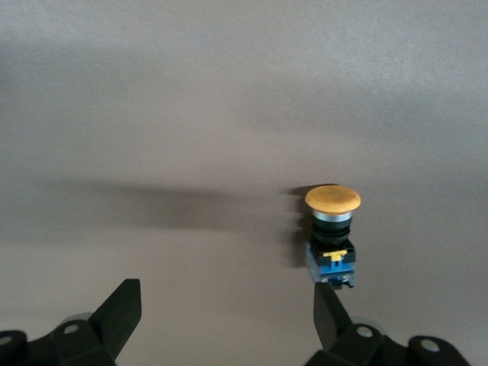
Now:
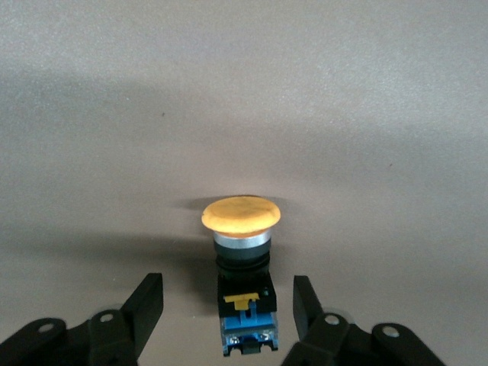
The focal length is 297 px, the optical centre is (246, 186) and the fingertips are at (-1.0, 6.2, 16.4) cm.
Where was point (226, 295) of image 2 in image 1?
[323, 251]
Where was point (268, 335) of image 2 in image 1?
[347, 278]
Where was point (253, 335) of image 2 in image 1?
[337, 277]
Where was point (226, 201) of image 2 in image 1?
[321, 189]
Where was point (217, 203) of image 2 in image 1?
[315, 191]
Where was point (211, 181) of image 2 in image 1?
[308, 175]
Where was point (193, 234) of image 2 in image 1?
[293, 211]
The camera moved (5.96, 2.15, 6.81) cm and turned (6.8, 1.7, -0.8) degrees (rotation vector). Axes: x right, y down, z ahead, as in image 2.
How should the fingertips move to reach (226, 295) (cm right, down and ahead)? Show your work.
Match in image 1: (323, 251)
Lens distortion: small
Corrected for the turn = (323, 251) rotated by (-6.8, -1.7, 0.8) degrees = (315, 290)
Parallax in x = 315 - 226 = 89 px
Pixels from centre = 315 - 246 = 69 px
Depth = (focal length · move right - pixels from centre · move ahead) / parallax = (297 · 5.96 - 69 · 6.81) / 89 = (1770.12 - 469.89) / 89 = 1300.23 / 89 = 14.6 cm
Right of the camera = (x - centre x) · depth / focal length = (226 - 246) · 14.6 / 297 = -1.0 cm
Down from the camera = (y - centre y) · depth / focal length = (295 - 186) · 14.6 / 297 = 5.4 cm
From the fingertips = (right, down, depth) - fingertips = (-1.0, 5.4, 14.6) - (-1.0, 6.2, 16.4) = (0.0, -0.8, -1.8) cm
Between the fingers? yes
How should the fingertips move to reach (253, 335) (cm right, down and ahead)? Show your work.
Match in image 1: (337, 277)
Lens distortion: small
Corrected for the turn = (337, 277) rotated by (-6.8, -1.7, 0.8) degrees = (330, 317)
Parallax in x = 330 - 253 = 77 px
Pixels from centre = 330 - 246 = 84 px
Depth = (focal length · move right - pixels from centre · move ahead) / parallax = (297 · 5.96 - 84 · 6.81) / 77 = (1770.12 - 572.04) / 77 = 1198.08 / 77 = 15.6 cm
Right of the camera = (x - centre x) · depth / focal length = (253 - 246) · 15.6 / 297 = 0.4 cm
Down from the camera = (y - centre y) · depth / focal length = (335 - 186) · 15.6 / 297 = 7.8 cm
From the fingertips = (right, down, depth) - fingertips = (0.4, 7.8, 15.6) - (-1.0, 6.2, 16.4) = (1.4, 1.6, -0.8) cm
Between the fingers? maybe
